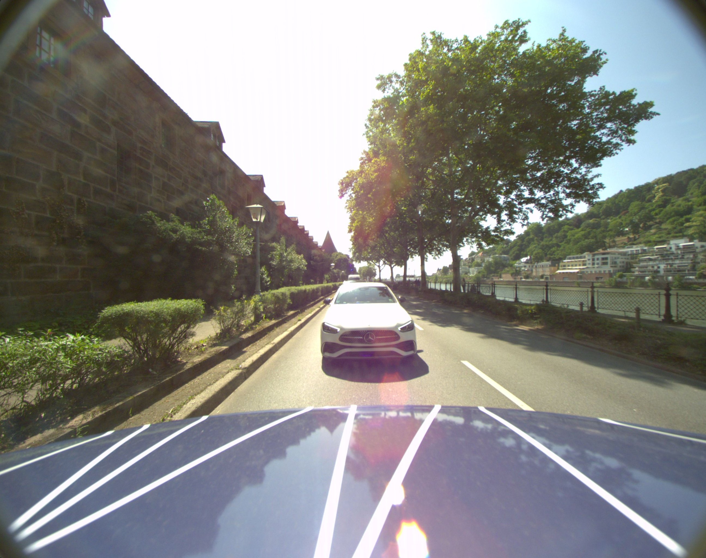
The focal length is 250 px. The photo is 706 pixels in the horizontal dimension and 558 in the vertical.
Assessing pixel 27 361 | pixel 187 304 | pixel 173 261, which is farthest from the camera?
pixel 187 304

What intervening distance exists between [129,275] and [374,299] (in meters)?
7.76

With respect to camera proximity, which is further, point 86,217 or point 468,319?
point 468,319

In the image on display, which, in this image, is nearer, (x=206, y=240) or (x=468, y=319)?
(x=206, y=240)

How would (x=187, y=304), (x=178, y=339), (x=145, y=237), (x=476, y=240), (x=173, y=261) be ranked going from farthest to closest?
(x=476, y=240) → (x=187, y=304) → (x=173, y=261) → (x=145, y=237) → (x=178, y=339)

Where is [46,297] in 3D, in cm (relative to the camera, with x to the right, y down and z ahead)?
(-778, 40, 627)

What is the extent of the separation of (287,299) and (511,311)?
8361 millimetres

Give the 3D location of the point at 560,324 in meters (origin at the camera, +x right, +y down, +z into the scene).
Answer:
(5.99, 1.23, 7.20)

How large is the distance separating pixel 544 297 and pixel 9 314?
19.6 metres

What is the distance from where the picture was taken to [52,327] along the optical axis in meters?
5.97

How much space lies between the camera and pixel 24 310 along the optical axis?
5.85 metres

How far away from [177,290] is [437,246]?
42.1 m

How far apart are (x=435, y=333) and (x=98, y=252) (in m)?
10.4

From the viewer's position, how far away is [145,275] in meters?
7.94

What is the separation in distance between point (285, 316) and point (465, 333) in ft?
20.0

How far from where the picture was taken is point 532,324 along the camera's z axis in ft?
27.0

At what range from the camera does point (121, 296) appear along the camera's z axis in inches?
328

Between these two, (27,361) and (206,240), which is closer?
(27,361)

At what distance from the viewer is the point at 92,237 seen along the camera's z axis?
6.98 meters

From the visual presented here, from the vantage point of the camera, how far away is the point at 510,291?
16158 mm

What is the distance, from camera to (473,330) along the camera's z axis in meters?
8.27

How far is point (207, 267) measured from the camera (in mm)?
10592

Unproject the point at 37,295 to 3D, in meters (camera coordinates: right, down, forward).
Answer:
(-7.76, 0.34, 6.08)
